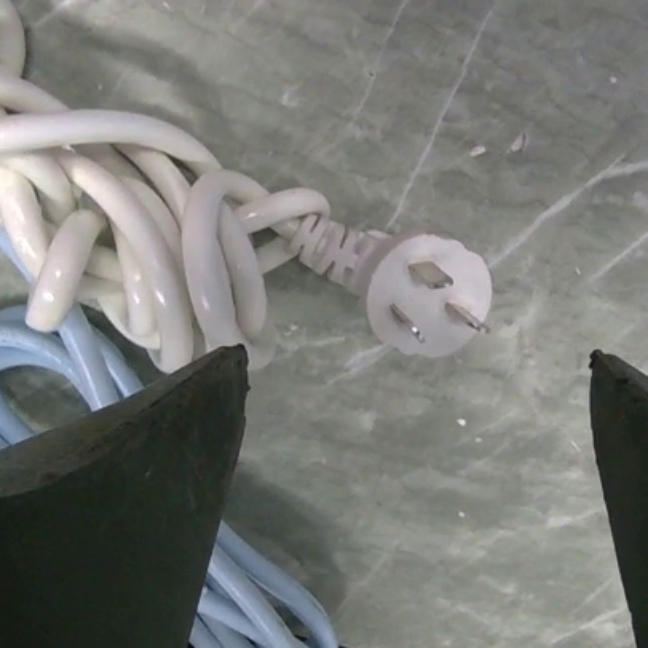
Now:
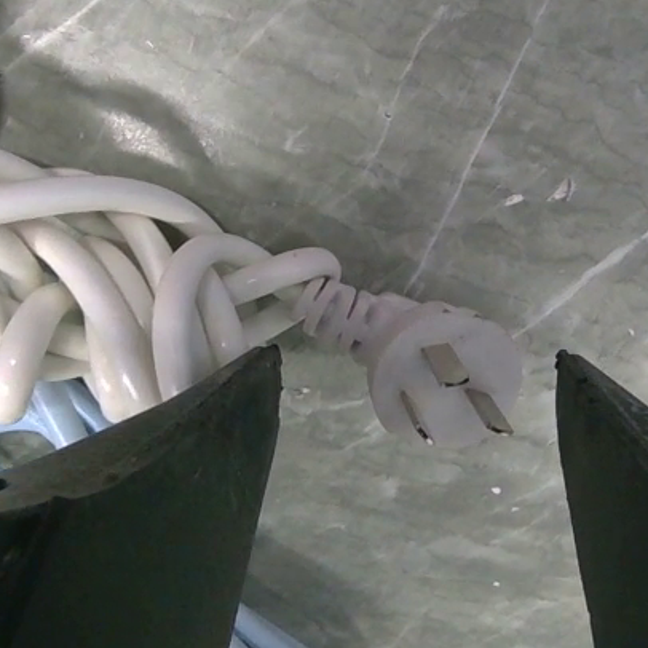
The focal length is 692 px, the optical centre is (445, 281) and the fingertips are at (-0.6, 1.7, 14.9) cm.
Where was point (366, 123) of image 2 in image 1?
[352, 81]
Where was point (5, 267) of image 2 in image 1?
[48, 189]
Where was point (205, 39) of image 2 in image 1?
[215, 2]
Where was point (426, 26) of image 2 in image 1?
out of view
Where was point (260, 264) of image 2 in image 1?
[263, 200]
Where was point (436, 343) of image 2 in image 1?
[421, 260]
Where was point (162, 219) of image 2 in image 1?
[178, 157]
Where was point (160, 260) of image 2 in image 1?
[182, 191]
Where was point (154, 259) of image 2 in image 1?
[176, 189]
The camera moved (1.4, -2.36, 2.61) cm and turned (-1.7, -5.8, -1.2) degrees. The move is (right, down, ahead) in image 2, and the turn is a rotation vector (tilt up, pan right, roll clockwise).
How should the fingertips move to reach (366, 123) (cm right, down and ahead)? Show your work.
Match in image 1: (352, 81)
Lens distortion: small
With the camera's turn undone = (352, 81) rotated by (1.7, 5.8, 1.2) degrees = (426, 59)
Disparity in y = 59 - 123 = -64 px
Pixels from centre = 59 - 281 = -222 px
Depth = (focal length * move down - pixels from centre * move ahead) / disparity = (692 * (-2.36) - (-222) * 2.61) / (-64) = (-1633.12 - (-579.42)) / (-64) = -1053.7 / (-64) = 16.5 cm
Right of the camera = (x - centre x) * depth / focal length = (366 - 445) * 16.5 / 692 = -1.9 cm
Down from the camera = (y - centre y) * depth / focal length = (123 - 281) * 16.5 / 692 = -3.8 cm
Offset = (right, down, depth) - fingertips = (-1.9, -3.8, 16.5) - (-0.6, 1.7, 14.9) = (-1.3, -5.5, 1.6) cm
If I closed now, would that point be between the fingertips? no
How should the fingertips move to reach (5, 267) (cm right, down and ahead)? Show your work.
Match in image 1: (48, 189)
Lens distortion: small
With the camera's turn undone = (48, 189) rotated by (1.7, 5.8, 1.2) degrees = (137, 166)
Disparity in x = 137 - 5 = 132 px
Pixels from centre = 137 - 445 = -308 px
Depth = (focal length * move right - pixels from centre * move ahead) / disparity = (692 * 1.4 - (-308) * 2.61) / 132 = (968.8 - (-803.88)) / 132 = 1772.68 / 132 = 13.4 cm
Right of the camera = (x - centre x) * depth / focal length = (5 - 445) * 13.4 / 692 = -8.5 cm
Down from the camera = (y - centre y) * depth / focal length = (267 - 281) * 13.4 / 692 = -0.3 cm
Offset = (right, down, depth) - fingertips = (-8.5, -0.3, 13.4) - (-0.6, 1.7, 14.9) = (-7.9, -2.0, -1.5) cm
If I closed now, would that point be between the fingertips? no
